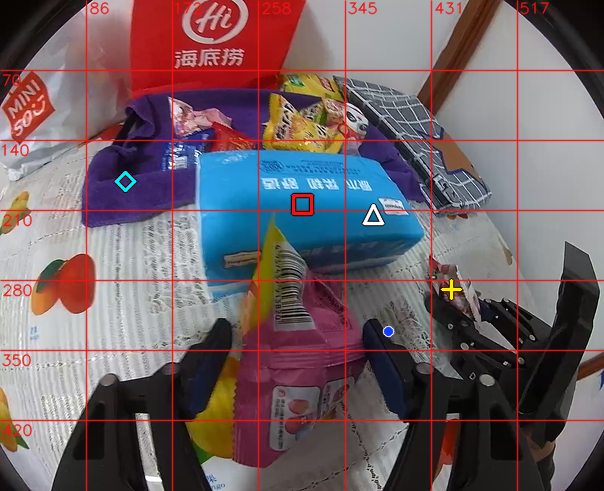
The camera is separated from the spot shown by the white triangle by 0.144 m.
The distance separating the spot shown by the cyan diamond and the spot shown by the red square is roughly 0.137 m.
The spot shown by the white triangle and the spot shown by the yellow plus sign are 0.105 m apart.
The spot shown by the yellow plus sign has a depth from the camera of 0.171 m.
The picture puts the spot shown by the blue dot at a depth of 0.170 m.
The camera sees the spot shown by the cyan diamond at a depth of 0.133 m.
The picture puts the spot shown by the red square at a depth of 0.129 m.
